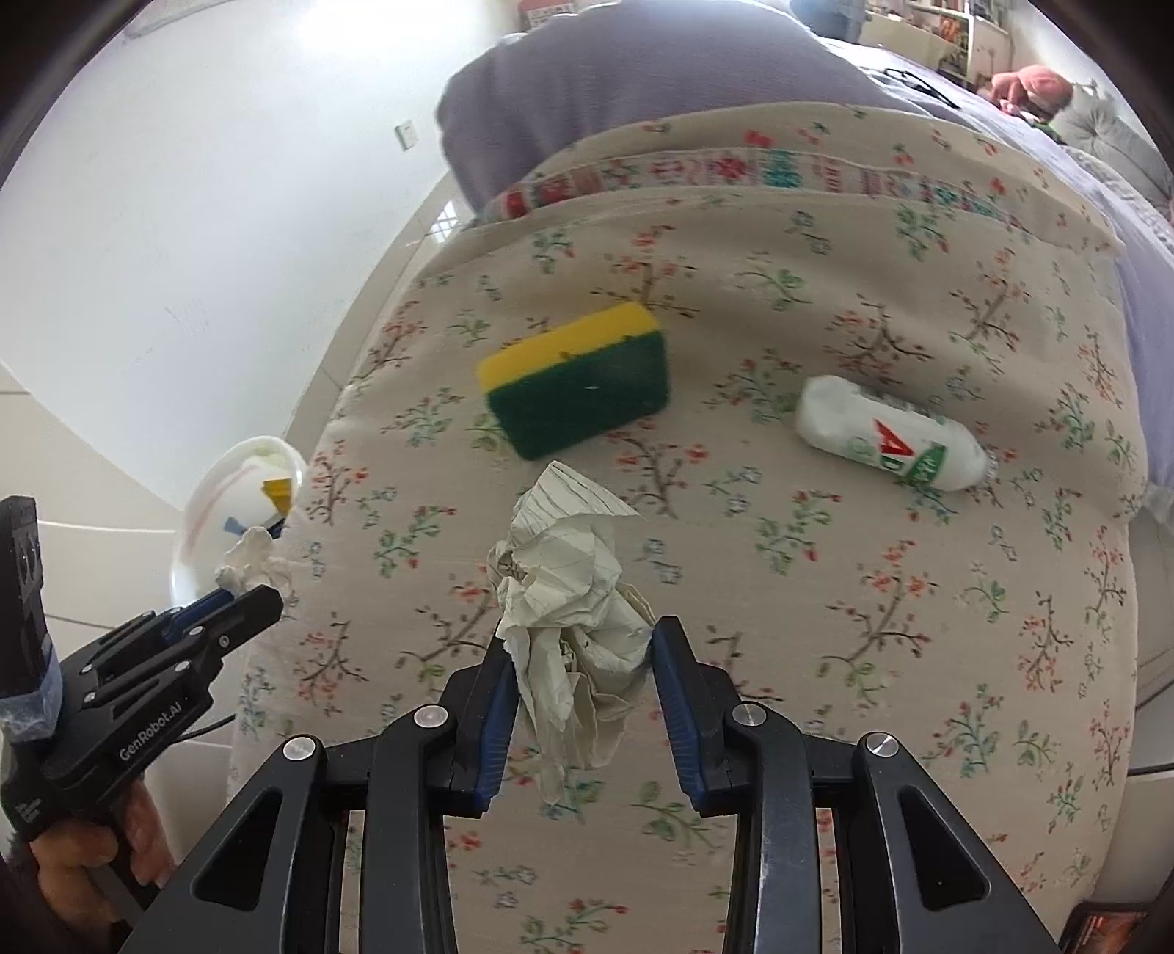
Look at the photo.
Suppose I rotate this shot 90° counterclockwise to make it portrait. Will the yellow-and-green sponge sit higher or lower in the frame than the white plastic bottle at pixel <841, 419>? lower
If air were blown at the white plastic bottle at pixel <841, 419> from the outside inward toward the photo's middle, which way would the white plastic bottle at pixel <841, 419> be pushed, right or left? left
